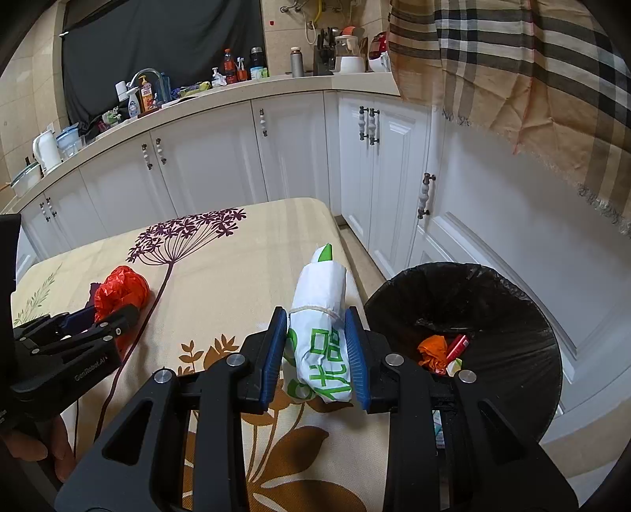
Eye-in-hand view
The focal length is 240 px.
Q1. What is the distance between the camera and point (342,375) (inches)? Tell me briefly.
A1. From the viewpoint of this photo, point (342,375) is 4 in away.

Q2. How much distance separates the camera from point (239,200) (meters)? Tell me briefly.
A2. In this image, the depth of point (239,200) is roughly 1.05 m.

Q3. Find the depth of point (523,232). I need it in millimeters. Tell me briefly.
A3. In camera coordinates, point (523,232) has a depth of 286 mm.

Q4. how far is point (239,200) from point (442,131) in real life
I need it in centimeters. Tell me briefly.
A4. Point (239,200) lies at a distance from point (442,131) of about 88 cm.

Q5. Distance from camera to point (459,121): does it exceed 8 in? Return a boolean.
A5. True

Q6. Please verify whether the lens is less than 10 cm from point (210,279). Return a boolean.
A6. False

